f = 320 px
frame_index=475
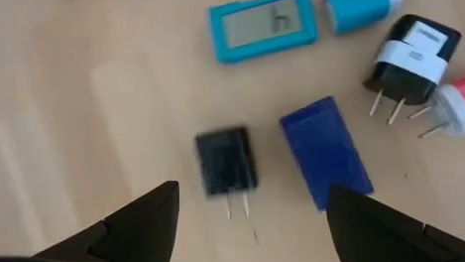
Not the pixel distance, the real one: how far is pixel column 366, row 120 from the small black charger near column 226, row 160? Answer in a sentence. They're about 0.093 m apart.
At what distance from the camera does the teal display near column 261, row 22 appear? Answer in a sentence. I'd estimate 0.201 m.
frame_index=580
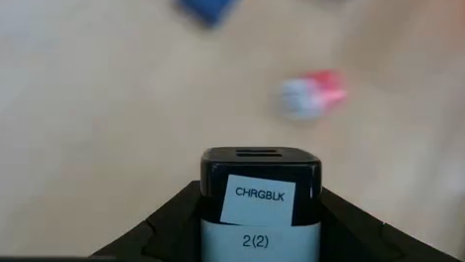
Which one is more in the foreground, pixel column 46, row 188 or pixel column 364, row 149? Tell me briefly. Closer: pixel column 46, row 188
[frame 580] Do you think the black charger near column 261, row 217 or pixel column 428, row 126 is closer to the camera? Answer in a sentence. The black charger near column 261, row 217 is in front.
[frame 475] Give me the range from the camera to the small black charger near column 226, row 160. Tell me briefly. Roughly 0.184 m from the viewpoint.
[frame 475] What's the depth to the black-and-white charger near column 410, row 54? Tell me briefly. Around 0.169 m.
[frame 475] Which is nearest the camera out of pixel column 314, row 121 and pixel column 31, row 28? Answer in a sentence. That would be pixel column 314, row 121.
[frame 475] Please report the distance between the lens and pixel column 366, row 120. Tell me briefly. Estimated at 0.204 m.
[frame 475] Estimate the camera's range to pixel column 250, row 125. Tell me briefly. About 0.215 m.
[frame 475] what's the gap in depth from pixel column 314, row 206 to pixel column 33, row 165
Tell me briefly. Close to 0.031 m.
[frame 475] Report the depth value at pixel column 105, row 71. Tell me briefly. Estimated at 0.230 m.
